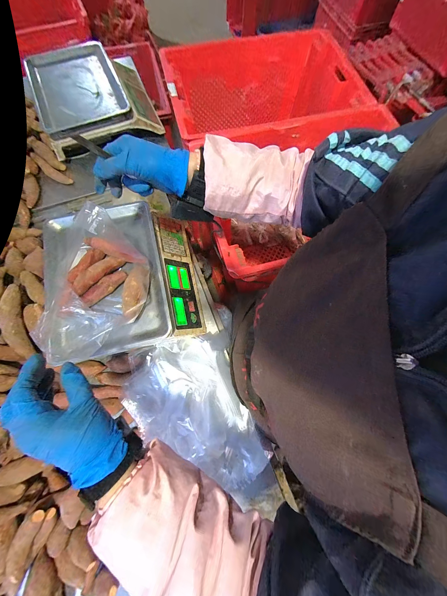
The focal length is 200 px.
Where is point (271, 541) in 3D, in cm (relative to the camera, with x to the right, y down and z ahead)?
(4.8, 24.4, 20.5)

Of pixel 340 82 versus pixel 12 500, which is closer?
pixel 12 500

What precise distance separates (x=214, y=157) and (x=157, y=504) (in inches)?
15.49

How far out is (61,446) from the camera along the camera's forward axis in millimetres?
199

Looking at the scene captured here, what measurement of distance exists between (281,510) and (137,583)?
0.154m

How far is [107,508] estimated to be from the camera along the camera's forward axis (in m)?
0.189

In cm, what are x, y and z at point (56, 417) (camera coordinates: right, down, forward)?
(-16.4, 11.8, 20.2)

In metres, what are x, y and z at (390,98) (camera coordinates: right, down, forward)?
(0.882, -1.055, 1.082)

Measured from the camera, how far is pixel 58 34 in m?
1.076

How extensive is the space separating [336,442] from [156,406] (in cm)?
36.6

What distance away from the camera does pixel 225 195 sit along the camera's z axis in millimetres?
297

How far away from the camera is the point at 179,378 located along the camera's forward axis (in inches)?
18.04

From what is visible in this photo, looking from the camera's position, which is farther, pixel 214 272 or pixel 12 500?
pixel 214 272

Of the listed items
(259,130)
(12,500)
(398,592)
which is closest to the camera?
(398,592)

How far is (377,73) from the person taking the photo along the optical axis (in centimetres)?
110.7

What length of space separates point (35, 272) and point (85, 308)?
0.257 metres

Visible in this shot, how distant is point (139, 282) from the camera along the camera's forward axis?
1.338 feet

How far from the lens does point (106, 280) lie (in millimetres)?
418

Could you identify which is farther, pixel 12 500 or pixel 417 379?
pixel 12 500

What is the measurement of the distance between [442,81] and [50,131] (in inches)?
73.00

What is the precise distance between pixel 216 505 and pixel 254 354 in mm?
161

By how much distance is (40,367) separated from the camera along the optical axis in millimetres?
233

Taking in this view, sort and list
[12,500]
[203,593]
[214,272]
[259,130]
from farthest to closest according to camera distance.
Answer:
[214,272]
[259,130]
[12,500]
[203,593]
